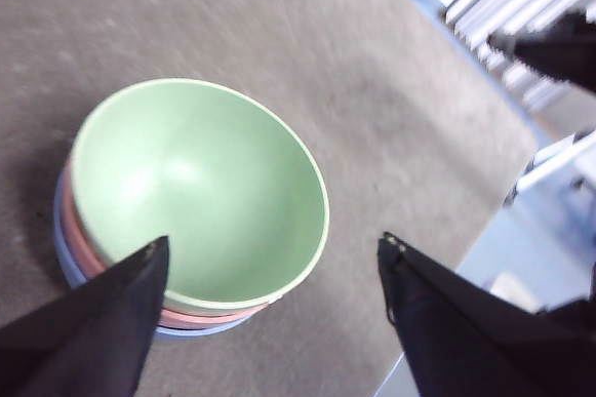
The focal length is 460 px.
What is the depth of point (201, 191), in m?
0.360
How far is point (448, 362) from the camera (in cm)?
9.3
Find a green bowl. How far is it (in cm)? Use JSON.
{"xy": [197, 191], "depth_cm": 36.0}
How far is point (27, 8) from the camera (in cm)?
42.1
